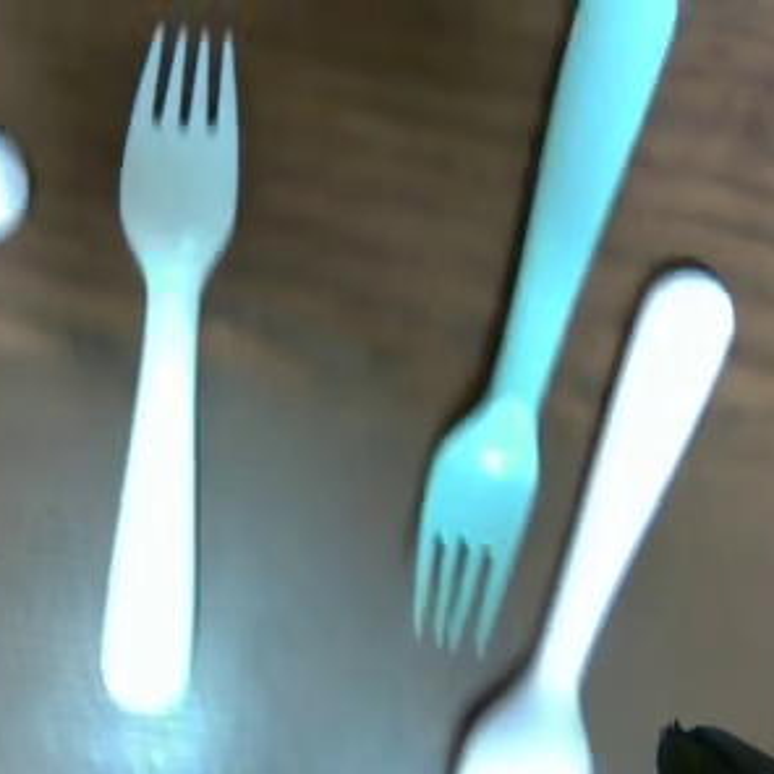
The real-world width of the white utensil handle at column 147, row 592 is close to 1.8 centimetres.
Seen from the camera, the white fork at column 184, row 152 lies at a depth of 19.0 centimetres.
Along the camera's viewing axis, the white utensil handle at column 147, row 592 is 20.9 centimetres out.
